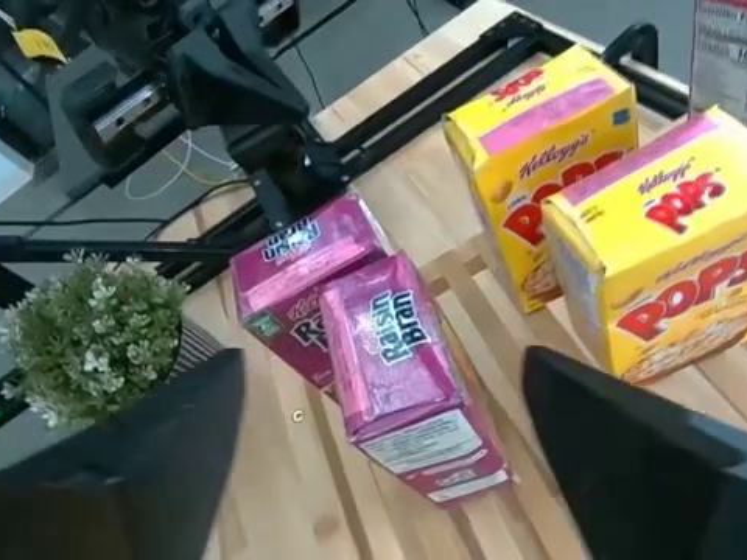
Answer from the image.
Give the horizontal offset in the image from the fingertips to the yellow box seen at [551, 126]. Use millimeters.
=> Right by 74 mm.
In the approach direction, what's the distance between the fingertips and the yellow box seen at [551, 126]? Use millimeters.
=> 114 mm.
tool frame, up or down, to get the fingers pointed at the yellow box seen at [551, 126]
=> Up.
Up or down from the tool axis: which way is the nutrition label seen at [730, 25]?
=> Up.
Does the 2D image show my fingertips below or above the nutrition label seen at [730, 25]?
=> Below.
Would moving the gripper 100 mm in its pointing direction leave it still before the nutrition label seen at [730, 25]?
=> Yes.
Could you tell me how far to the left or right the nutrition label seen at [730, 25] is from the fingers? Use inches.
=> Right by 6.0 in.
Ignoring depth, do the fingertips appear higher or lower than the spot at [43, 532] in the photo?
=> Higher.
